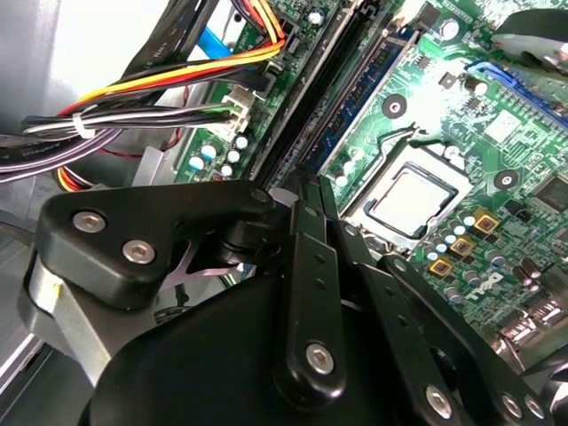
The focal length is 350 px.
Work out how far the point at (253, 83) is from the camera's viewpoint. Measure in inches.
Around 6 in.
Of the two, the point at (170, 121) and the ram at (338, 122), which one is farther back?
The more distant is the ram at (338, 122).
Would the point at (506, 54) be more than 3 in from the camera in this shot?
Yes.
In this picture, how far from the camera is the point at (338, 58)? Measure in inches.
It's about 6 in away.
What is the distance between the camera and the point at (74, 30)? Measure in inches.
7 in.
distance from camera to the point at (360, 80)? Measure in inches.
Estimated at 6 in.
